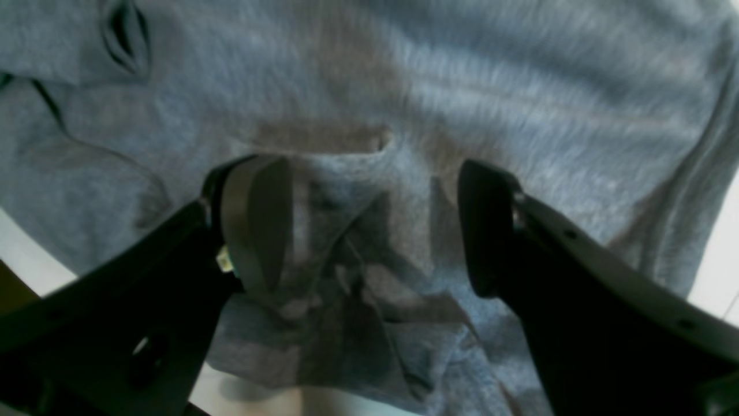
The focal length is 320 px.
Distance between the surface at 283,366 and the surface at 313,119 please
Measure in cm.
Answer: 11.3 centimeters
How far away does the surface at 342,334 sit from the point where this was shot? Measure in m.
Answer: 0.141 meters
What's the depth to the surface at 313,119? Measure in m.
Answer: 0.134 meters
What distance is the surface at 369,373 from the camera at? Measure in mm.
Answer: 138 millimeters
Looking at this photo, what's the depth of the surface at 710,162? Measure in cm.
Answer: 13.0 centimeters
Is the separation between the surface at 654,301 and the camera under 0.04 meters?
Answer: no
